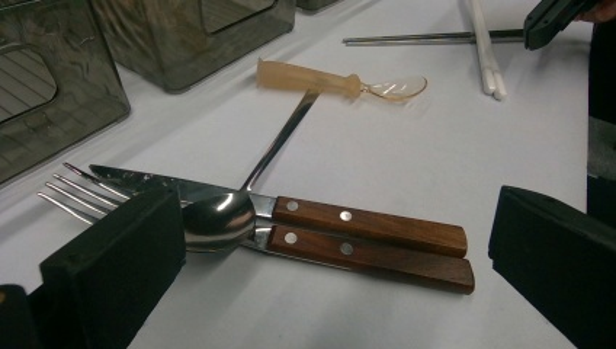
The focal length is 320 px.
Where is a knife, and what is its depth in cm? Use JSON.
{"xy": [430, 236], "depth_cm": 15.5}
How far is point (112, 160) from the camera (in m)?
0.181
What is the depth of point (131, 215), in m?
0.067
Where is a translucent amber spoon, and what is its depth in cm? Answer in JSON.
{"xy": [281, 76], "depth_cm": 23.5}
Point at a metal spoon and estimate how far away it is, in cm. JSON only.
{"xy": [221, 215], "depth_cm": 13.7}
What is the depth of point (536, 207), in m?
0.073
